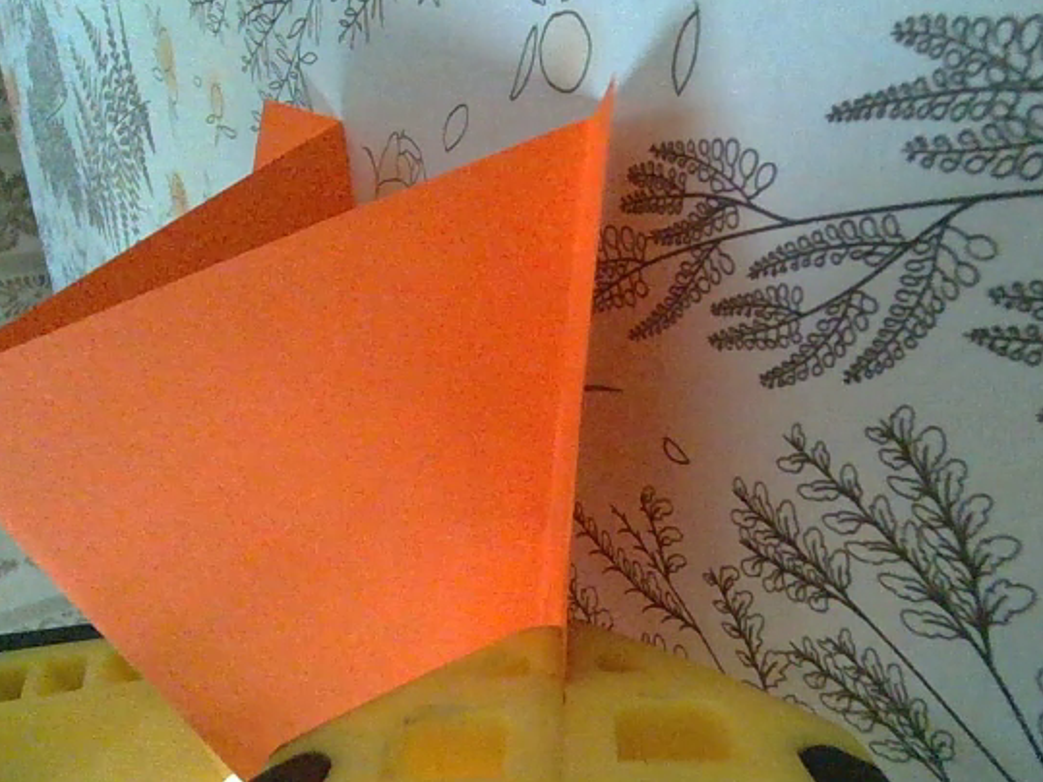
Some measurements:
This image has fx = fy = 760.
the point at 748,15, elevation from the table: 0.0cm.
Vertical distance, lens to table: 6.3cm.
